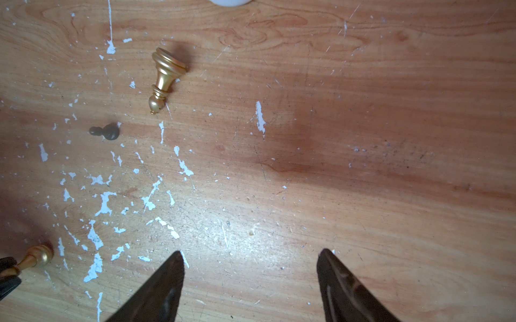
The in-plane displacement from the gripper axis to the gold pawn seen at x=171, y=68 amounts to 7.4cm to the left and 8.1cm up.
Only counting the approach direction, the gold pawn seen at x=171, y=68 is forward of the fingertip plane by 11.3cm.
